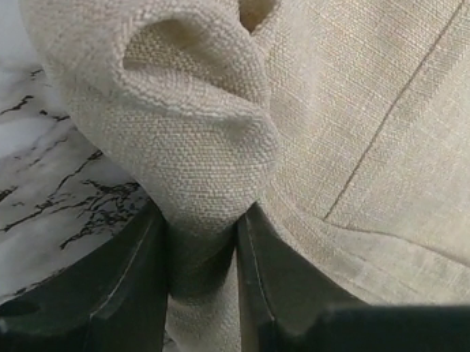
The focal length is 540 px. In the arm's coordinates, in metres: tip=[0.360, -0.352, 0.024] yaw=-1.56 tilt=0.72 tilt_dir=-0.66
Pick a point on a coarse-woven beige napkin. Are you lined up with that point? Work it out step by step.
Coarse-woven beige napkin: pixel (383, 33)
Going straight down, the gripper lands at: (202, 210)
Error right in the image ≈ 0.067 m
Error up in the image ≈ 0.043 m
Image right, in the arm's axes = (cos(yaw), sin(yaw)) = (cos(-1.56), sin(-1.56)) = (0.011, -1.000)
Image up, in the arm's axes = (-sin(yaw), cos(yaw)) = (1.000, 0.011)
Move = error right * image right + error up * image up = 0.067 * (0.011, -1.000) + 0.043 * (1.000, 0.011) = (0.044, -0.067) m
Target = tip + move = (0.360, -0.352) + (0.044, -0.067) = (0.404, -0.419) m
Length of the move = sqrt(0.044^2 + (-0.067)^2) = 0.080 m
Lined up (within 0.02 m)? 0.080 >= 0.02, so no
